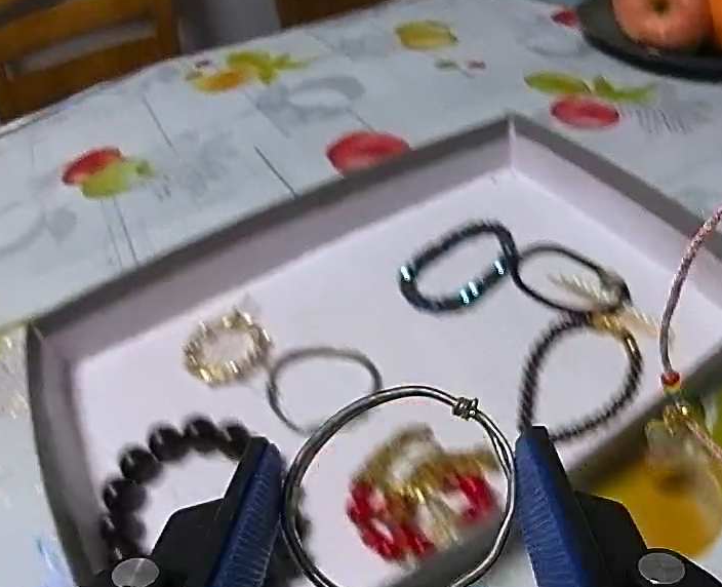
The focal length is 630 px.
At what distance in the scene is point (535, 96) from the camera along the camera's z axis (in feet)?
1.521

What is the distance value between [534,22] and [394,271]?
42.0cm

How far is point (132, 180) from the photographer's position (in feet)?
1.414

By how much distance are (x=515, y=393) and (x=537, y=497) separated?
0.157m

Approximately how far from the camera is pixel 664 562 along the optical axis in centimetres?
7.3

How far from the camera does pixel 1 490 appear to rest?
24.2 centimetres

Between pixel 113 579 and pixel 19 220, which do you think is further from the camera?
pixel 19 220

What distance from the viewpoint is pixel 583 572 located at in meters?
0.077

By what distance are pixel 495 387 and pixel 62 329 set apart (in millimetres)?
203

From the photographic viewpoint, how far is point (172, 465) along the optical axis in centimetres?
24.3

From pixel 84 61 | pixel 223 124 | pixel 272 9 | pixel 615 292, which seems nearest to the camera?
pixel 615 292

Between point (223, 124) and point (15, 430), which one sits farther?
point (223, 124)

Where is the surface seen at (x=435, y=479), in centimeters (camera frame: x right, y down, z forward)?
(2.7, 6.9, 22.6)

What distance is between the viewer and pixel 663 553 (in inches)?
2.98

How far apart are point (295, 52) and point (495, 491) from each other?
48.9 centimetres

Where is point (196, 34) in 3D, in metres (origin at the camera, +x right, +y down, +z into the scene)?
(-0.371, -0.571, 1.287)

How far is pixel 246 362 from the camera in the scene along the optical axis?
28.2 cm

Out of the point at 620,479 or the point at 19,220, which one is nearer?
the point at 620,479

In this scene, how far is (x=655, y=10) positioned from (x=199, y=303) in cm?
43.4

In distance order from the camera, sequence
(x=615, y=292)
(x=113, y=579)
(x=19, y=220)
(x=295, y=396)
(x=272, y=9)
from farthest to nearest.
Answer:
1. (x=272, y=9)
2. (x=19, y=220)
3. (x=615, y=292)
4. (x=295, y=396)
5. (x=113, y=579)

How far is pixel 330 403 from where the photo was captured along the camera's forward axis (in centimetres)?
26.0

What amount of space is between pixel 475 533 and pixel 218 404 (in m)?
0.133

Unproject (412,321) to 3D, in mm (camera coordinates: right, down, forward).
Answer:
(24, 13, 291)
